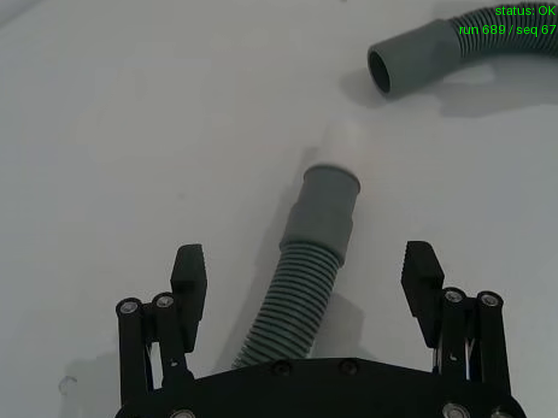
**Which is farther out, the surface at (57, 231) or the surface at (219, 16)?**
The surface at (219, 16).

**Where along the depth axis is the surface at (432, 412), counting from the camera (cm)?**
Approximately 9.7 cm.

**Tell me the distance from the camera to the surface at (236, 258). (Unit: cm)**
Approximately 19.2 cm.

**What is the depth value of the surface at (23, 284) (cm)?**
Approximately 18.3 cm.

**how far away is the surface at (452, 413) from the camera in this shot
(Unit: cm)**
Approximately 9.7 cm.

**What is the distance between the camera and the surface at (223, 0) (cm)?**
Approximately 28.0 cm.

